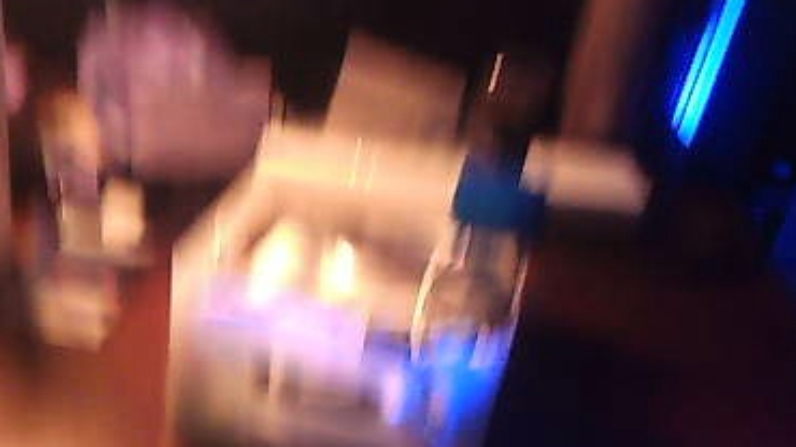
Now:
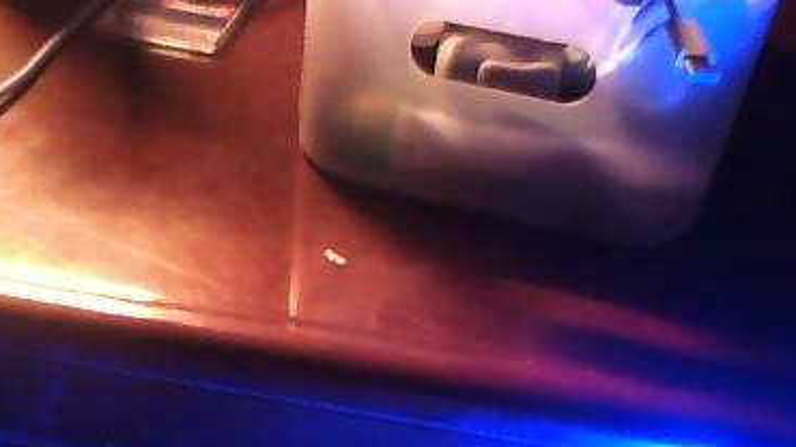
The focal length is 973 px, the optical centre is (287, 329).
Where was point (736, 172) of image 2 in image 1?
[502, 446]
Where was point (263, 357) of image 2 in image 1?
out of view
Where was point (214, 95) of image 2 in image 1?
[97, 376]
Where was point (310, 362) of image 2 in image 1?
out of view
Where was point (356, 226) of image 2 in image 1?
out of view
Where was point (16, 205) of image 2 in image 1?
out of view
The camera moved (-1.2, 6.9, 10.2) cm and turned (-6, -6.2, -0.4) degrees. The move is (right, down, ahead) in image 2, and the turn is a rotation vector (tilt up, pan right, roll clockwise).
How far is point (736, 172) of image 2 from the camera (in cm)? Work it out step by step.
In image 1: (502, 446)
Lens distortion: small
With the camera's turn undone = (502, 446) rotated by (6, 6.2, 0.4) degrees = (613, 347)
Parallax in y = 347 - 172 = 175 px
Pixels from centre = 347 - 329 = 18 px
Depth = (focal length * move down - pixels from centre * move ahead) / parallax = (973 * 6.9 - 18 * 10.2) / 175 = (6713.7 - 183.6) / 175 = 6530.1 / 175 = 37.3 cm
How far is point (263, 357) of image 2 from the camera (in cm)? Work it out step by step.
In image 1: out of view, so can't triangulate
Depth ~ 29.3 cm
